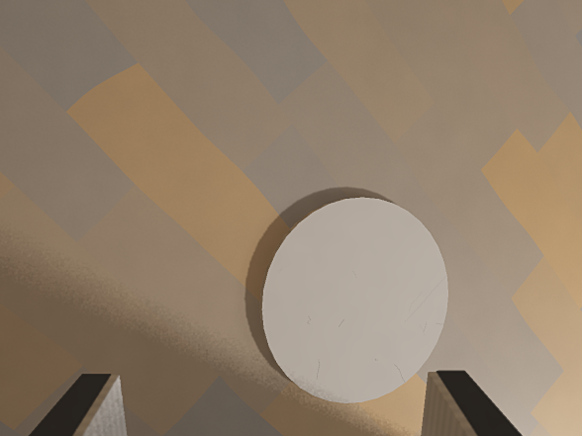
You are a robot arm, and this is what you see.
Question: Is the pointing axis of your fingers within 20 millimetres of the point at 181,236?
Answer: No.

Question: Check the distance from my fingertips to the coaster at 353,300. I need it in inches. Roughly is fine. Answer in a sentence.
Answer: The distance separating the coaster at 353,300 from the fingertips is 4 inches.

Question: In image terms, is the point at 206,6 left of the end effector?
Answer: Yes.

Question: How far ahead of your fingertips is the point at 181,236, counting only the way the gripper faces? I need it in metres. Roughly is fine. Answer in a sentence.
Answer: Measured along the approach axis, the fingertips are short of the point at 181,236 by 0.07 metres.

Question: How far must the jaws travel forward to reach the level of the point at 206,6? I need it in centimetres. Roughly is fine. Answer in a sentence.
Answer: Projected onto the approach axis, the distance from the fingertips to the point at 206,6 comes to 9 centimetres.

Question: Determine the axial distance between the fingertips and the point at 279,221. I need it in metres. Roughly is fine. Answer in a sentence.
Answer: In the gripper's forward direction, the gap from the tips to the point at 279,221 measures 0.08 metres.

